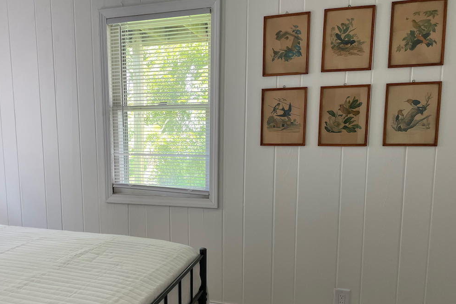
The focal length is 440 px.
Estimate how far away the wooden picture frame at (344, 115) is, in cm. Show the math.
Opposite edges: (344, 85), (344, 146)
Real span ~ 32.0 cm
Apparent span = 146 - 85 = 61 px
Depth = focal length * real span / apparent span = 440 * 32.0 / 61 = 230.8 cm
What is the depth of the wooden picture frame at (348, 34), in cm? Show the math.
Opposite edges: (349, 6), (349, 71)
Real span ~ 33.1 cm
Apparent span = 71 - 6 = 65 px
Depth = focal length * real span / apparent span = 440 * 33.1 / 65 = 224.1 cm
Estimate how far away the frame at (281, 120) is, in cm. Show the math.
Opposite edges: (283, 87), (283, 146)
Real span ~ 32.2 cm
Apparent span = 146 - 87 = 59 px
Depth = focal length * real span / apparent span = 440 * 32.2 / 59 = 240.1 cm
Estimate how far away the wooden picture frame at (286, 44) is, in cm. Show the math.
Opposite edges: (286, 13), (286, 75)
Real span ~ 33.0 cm
Apparent span = 75 - 13 = 62 px
Depth = focal length * real span / apparent span = 440 * 33.0 / 62 = 234.2 cm
